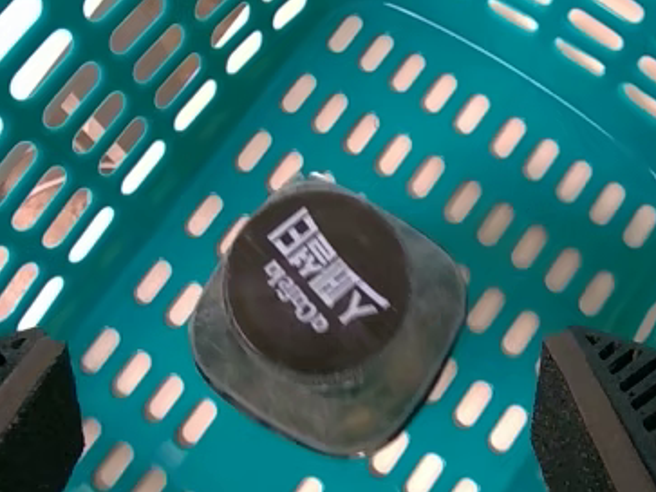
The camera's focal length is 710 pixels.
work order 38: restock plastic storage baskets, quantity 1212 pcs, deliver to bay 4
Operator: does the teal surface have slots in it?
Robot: yes, lots of them
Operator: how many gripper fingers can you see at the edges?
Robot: there are two, one on each side.
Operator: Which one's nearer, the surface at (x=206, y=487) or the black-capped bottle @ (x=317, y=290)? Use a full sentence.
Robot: Comparing the surface at (x=206, y=487) and the black-capped bottle @ (x=317, y=290), the smaller distance from the camera belongs to the black-capped bottle @ (x=317, y=290).
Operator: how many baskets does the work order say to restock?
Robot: 1212 pcs
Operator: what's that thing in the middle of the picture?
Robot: it's a squarish clear container with a round dark lid that has white lettering on it.
